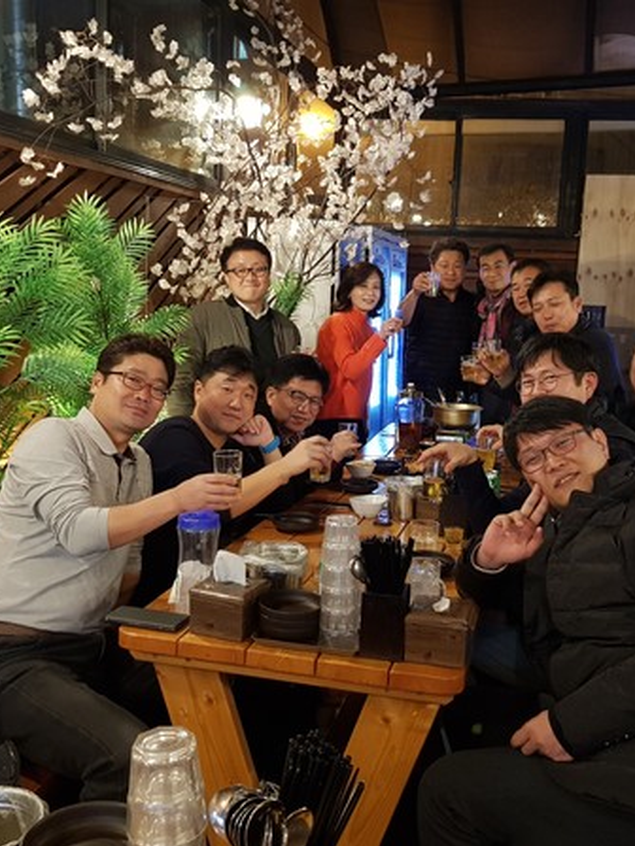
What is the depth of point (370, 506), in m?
2.612
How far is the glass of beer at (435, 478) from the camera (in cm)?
236.0
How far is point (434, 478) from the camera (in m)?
2.328
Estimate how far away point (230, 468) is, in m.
1.828
